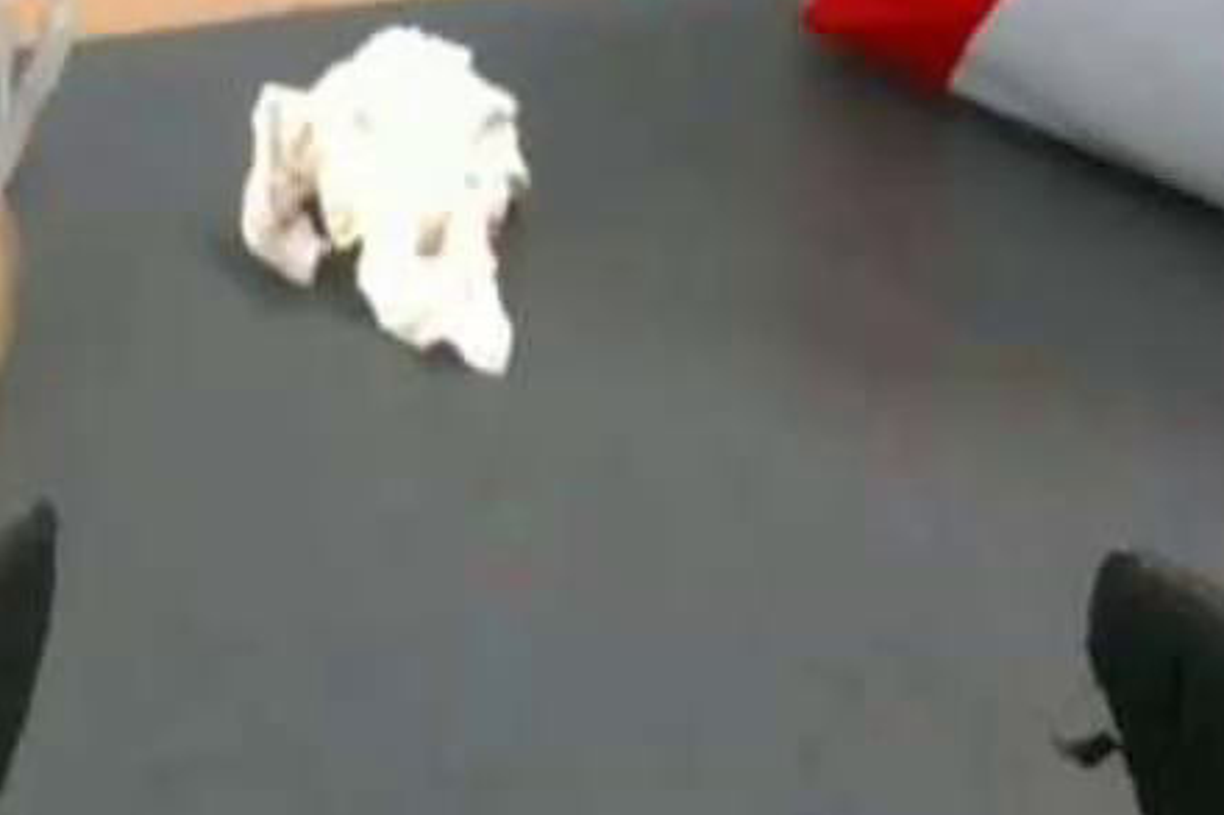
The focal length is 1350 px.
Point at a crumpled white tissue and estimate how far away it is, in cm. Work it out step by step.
Position in the image: (385, 184)
Edges: (243, 180), (514, 206)
Apparent size = √((514 - 243)² + (206 - 180)²) = 272 px
Actual size ≈ 6.5 cm
Distance from the camera = focal length × actual size / apparent size = 1350 × 6.5 / 272 = 32.3 cm
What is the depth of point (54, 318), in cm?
30.5
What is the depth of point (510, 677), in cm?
22.8
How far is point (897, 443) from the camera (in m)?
0.288
